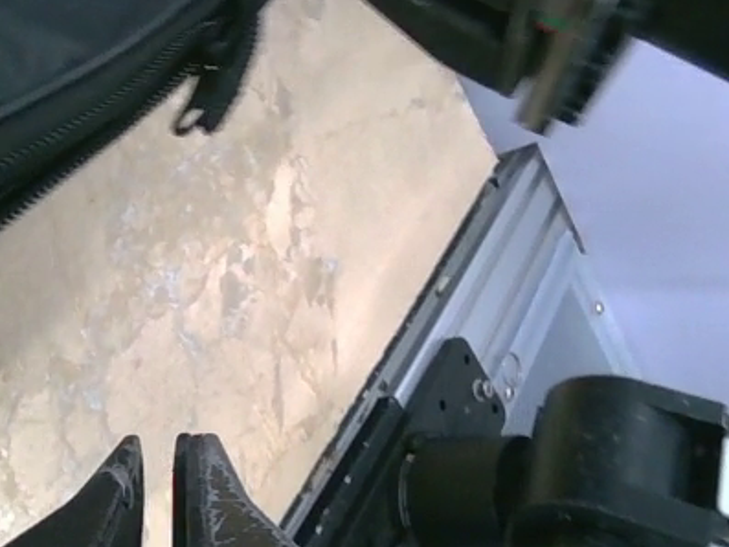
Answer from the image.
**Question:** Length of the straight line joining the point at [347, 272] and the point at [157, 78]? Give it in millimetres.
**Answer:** about 283 millimetres

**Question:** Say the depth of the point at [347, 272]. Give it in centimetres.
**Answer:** about 43.4 centimetres

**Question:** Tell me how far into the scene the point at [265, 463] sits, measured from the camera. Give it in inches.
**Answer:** about 14.2 inches

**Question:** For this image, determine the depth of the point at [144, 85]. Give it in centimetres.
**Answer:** about 15.2 centimetres

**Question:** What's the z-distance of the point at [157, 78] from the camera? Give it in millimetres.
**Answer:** about 156 millimetres

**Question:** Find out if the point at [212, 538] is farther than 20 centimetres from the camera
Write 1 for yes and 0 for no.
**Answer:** 0

